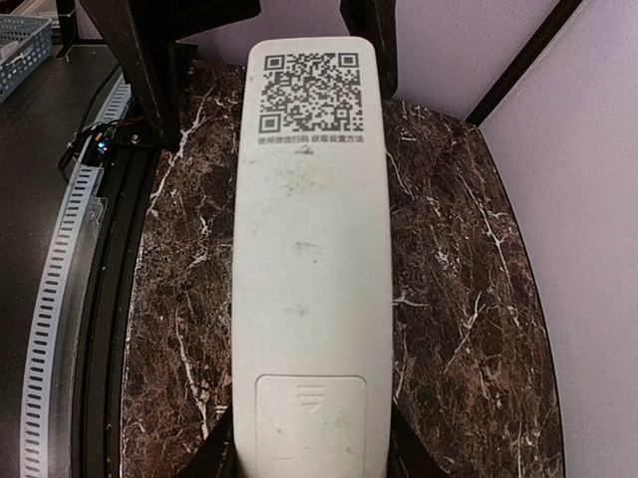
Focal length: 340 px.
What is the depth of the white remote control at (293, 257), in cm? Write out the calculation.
Physical size: about 3.4 cm
Edge pixels: (233, 257), (390, 257)
Size in pixels = 390 - 233 = 157 px
Distance from the camera = focal length * physical size / size in pixels = 340 * 3.4 / 157 = 7.4 cm
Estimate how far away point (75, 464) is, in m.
0.256
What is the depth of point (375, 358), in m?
0.067
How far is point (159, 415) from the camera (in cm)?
31.8
